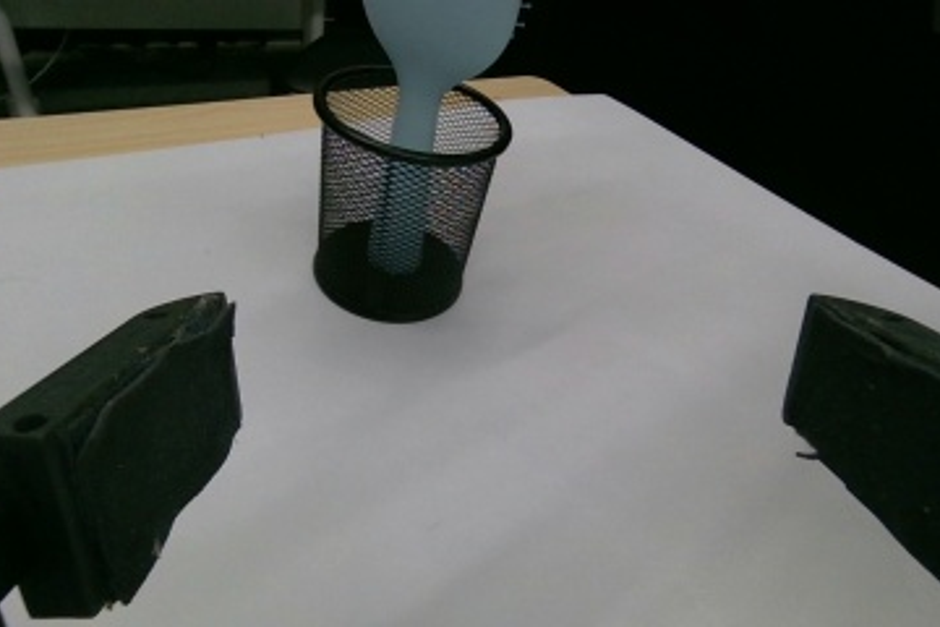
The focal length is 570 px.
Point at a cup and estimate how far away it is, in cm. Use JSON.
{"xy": [403, 197], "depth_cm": 24.3}
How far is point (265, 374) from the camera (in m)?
0.25
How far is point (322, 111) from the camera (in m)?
0.24
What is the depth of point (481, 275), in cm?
34.1
